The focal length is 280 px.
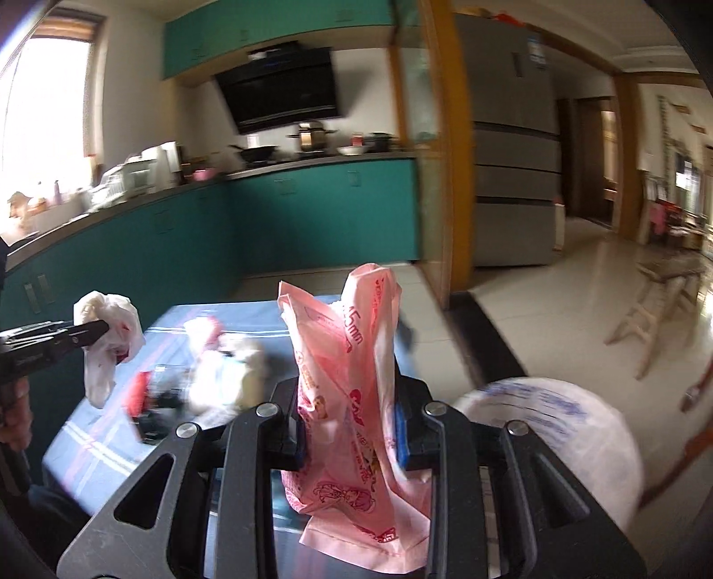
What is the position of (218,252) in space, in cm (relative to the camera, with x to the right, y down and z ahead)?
(-83.6, -22.3, 154.7)

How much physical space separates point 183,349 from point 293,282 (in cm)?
141.9

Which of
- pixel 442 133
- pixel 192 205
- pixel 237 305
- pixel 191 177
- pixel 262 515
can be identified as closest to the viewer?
pixel 262 515

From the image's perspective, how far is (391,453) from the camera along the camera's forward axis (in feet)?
0.25

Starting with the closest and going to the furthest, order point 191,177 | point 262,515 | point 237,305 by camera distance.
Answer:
point 262,515 → point 237,305 → point 191,177

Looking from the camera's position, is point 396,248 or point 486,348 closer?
point 486,348

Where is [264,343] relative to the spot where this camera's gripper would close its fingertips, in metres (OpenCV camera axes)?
(-0.142, 0.051, 0.286)

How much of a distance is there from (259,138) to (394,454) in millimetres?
2377

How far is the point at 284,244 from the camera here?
1827 mm

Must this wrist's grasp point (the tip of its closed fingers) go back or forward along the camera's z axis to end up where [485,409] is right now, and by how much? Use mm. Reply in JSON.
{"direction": "forward", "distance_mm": 172}

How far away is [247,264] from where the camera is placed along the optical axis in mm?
1893

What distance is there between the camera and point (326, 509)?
0.07 m

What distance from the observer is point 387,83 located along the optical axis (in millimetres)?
1753

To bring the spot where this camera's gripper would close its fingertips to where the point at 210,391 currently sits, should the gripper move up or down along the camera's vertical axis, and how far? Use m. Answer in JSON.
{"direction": "down", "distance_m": 0.085}

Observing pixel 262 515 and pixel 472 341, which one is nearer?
pixel 262 515

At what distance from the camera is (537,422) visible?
0.915ft

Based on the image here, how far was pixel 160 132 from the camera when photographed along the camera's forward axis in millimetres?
1413

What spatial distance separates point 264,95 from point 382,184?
45.59 inches

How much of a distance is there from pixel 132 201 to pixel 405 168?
1520 millimetres

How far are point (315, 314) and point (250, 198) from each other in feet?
6.00

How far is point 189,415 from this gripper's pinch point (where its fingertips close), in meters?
0.25

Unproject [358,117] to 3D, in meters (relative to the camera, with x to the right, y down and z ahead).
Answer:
(0.047, -1.366, 1.881)

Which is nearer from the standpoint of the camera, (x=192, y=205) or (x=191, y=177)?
(x=192, y=205)

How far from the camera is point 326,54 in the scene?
4.383ft

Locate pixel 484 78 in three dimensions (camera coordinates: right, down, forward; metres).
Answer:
(0.801, -1.280, 1.156)

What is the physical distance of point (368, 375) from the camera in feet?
0.30

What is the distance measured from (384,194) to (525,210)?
96.4 cm
